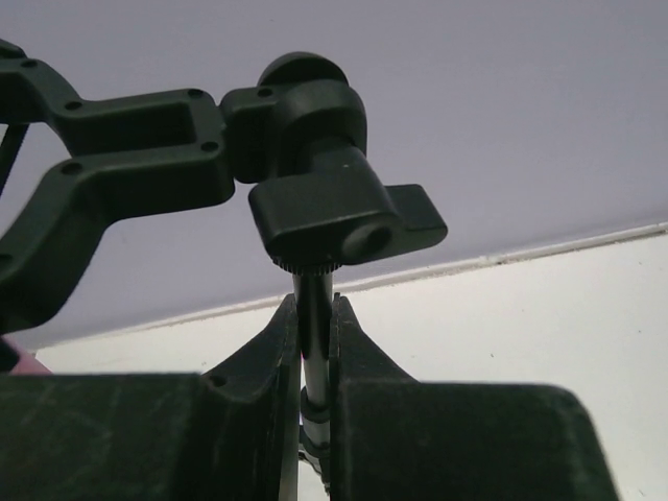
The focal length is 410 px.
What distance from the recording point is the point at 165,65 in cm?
30.4

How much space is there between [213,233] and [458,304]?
0.291 meters

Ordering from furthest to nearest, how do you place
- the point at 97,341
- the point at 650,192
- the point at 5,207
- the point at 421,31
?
the point at 650,192 → the point at 97,341 → the point at 5,207 → the point at 421,31

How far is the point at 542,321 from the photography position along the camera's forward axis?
46.0cm

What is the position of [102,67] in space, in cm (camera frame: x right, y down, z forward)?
(-17.2, -13.8, 29.6)

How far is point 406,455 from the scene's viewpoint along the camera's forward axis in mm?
30

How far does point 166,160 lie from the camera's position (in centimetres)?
9.6

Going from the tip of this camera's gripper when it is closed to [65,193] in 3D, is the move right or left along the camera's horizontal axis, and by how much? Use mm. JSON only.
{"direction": "left", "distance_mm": 53}

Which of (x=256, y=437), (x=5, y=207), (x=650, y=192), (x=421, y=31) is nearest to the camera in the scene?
(x=256, y=437)

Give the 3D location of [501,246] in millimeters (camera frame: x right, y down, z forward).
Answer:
(216, -11, 533)

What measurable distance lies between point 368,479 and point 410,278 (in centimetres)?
49.9

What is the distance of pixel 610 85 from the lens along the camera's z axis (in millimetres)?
392

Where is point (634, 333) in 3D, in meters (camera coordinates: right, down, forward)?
(0.326, 0.085, 0.443)

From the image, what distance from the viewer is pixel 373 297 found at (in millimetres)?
501

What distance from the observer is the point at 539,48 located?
13.85 inches

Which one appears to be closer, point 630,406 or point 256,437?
point 256,437

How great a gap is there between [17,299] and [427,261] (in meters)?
0.480

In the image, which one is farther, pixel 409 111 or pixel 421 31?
pixel 409 111

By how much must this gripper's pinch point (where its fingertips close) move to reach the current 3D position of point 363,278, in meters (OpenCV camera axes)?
(0.041, 0.010, 0.372)

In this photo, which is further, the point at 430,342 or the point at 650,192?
the point at 650,192

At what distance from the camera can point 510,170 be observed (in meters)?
0.445

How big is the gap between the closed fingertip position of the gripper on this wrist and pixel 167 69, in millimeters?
255

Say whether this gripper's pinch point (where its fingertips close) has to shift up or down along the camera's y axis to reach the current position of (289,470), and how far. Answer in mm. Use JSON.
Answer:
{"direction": "down", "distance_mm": 26}

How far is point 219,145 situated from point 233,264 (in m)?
0.374

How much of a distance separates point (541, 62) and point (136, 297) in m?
0.483

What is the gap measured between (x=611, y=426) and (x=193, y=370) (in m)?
0.422

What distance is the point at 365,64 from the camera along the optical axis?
33.3cm
